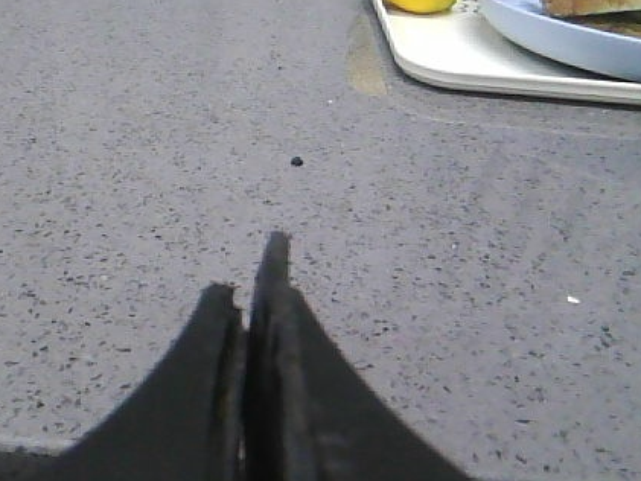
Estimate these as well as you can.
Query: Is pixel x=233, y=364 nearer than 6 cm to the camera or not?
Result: no
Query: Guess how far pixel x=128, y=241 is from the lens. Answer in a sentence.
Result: I'd estimate 26.2 cm.
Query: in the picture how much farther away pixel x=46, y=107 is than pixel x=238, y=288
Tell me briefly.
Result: Around 10.0 cm deeper.
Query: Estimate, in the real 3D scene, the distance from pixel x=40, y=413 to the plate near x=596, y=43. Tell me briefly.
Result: About 35.6 cm.
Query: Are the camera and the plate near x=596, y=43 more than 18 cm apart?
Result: yes
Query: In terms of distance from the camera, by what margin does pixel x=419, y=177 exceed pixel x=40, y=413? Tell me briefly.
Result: 13.8 cm, approximately.
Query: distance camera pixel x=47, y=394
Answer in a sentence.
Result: Pixel x=47, y=394 sits about 19.8 cm away.
